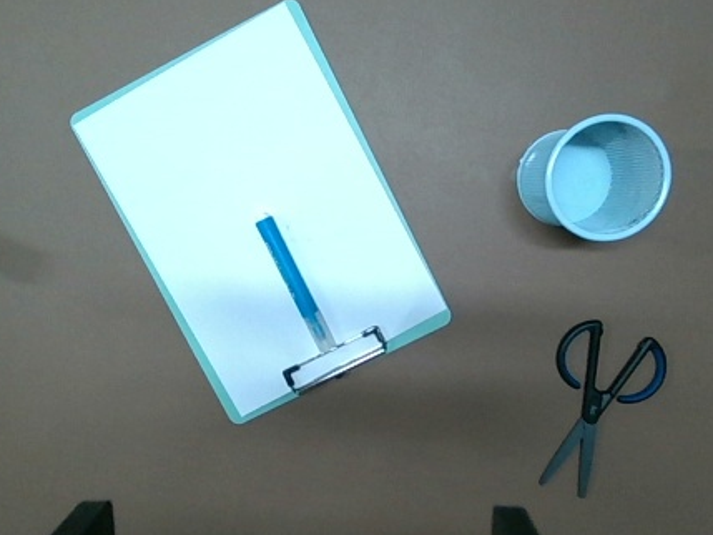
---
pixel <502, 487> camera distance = 584 mm
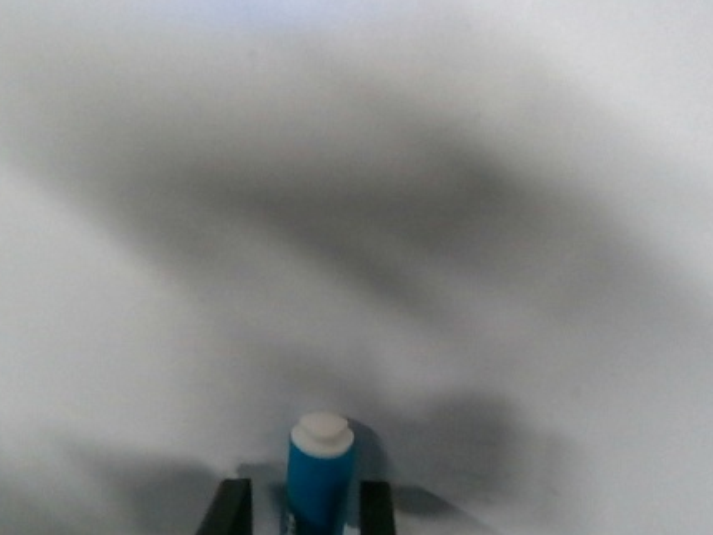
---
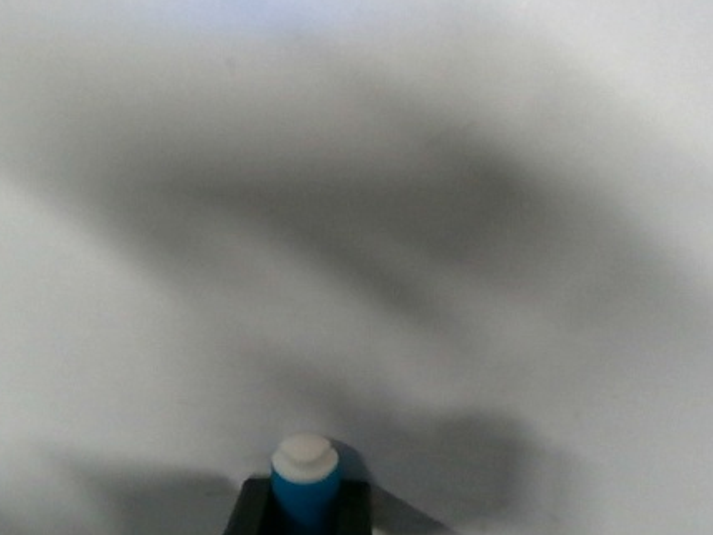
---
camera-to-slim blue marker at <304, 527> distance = 144 mm
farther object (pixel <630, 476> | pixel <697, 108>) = Pixel <630, 476>
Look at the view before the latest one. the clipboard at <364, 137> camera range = 143 mm
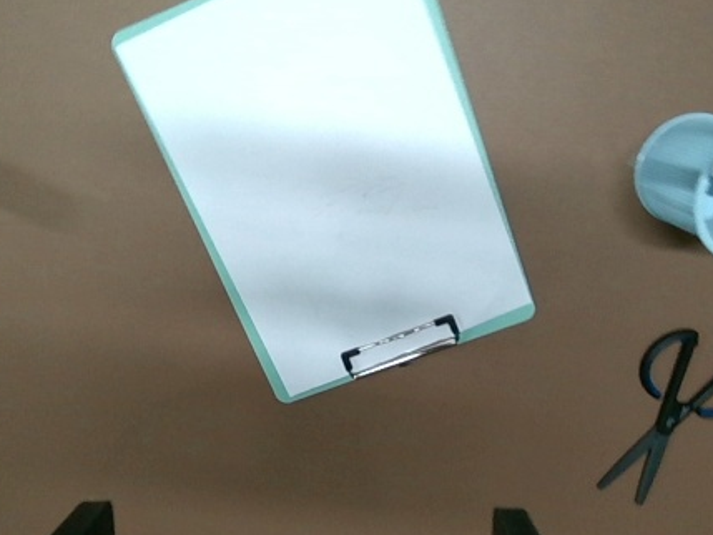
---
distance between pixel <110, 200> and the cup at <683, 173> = 402 mm
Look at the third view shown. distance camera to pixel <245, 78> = 132 mm
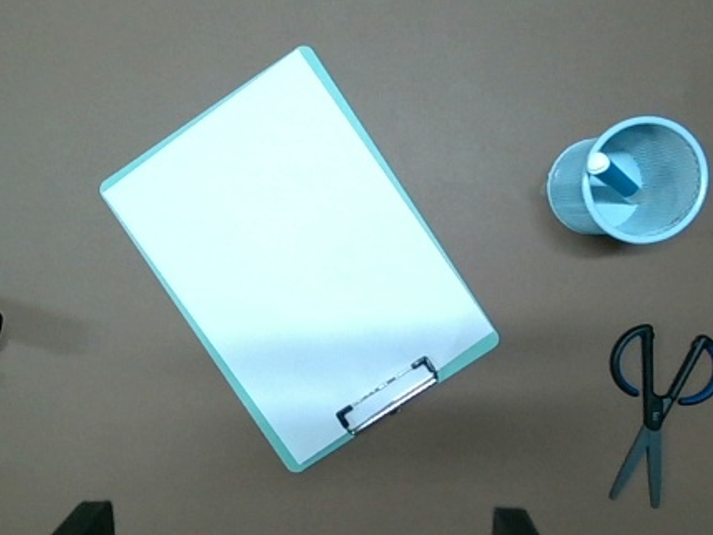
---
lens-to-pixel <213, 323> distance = 565 mm
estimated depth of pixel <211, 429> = 572 mm
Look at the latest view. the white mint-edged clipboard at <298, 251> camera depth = 561 mm
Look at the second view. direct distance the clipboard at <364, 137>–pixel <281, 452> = 82 mm
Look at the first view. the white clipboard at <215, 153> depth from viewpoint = 557 mm
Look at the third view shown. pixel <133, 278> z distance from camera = 145 mm
